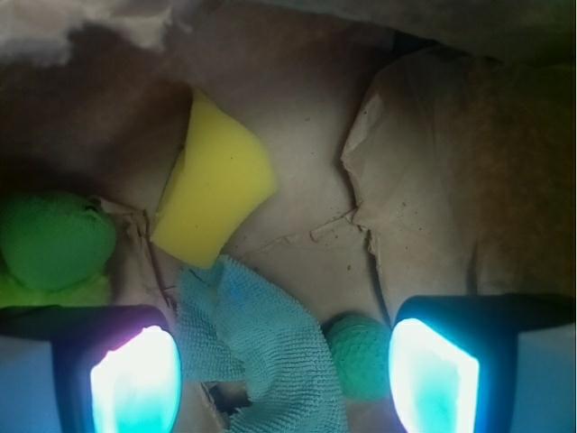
Question: What distance separates the point at (391, 169) from the camera?
[A] 13.5 centimeters
[B] 8.8 centimeters
Answer: [A]

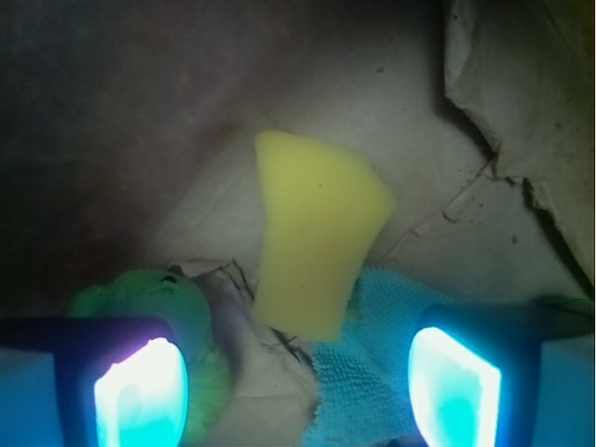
Question: What distance separates the point at (304, 131) from the camera?
[A] 9.5 centimeters
[B] 14.4 centimeters
Answer: [A]

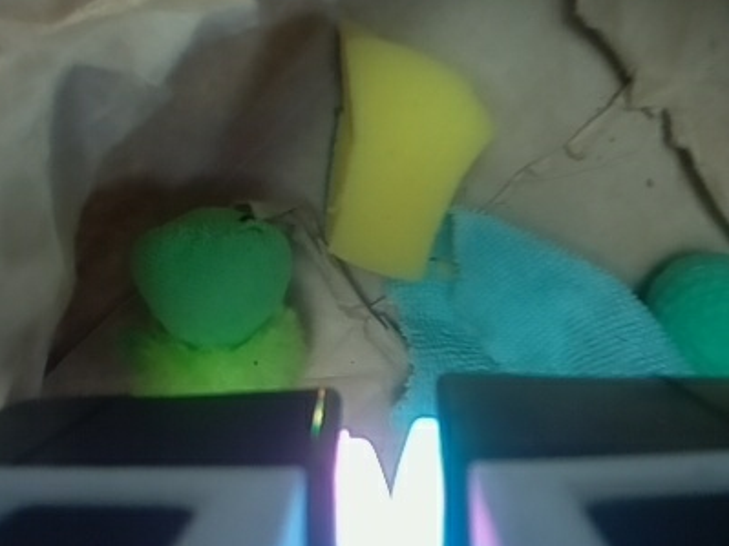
Question: What distance separates the point at (412, 125) from the camera?
[A] 42.0 centimeters
[B] 13.5 centimeters
[C] 23.8 centimeters
[D] 74.0 centimeters
Answer: [B]

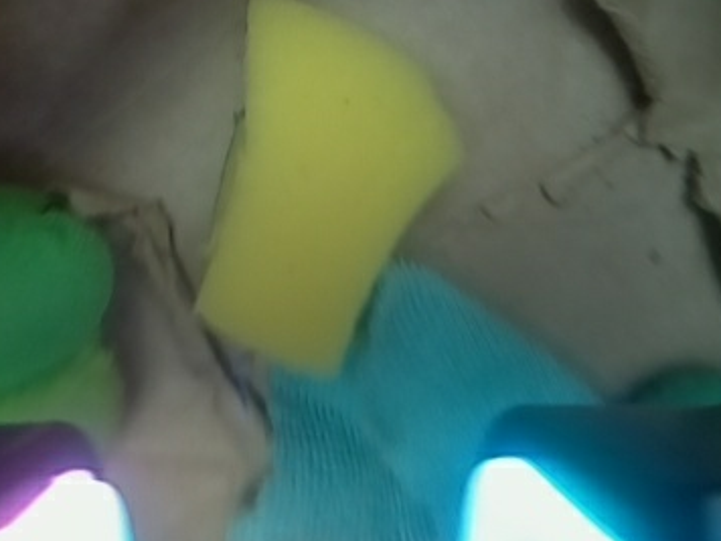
Question: What distance separates the point at (551, 114) from the camera?
[A] 6.7 centimeters
[B] 3.5 centimeters
[C] 12.7 centimeters
Answer: [C]

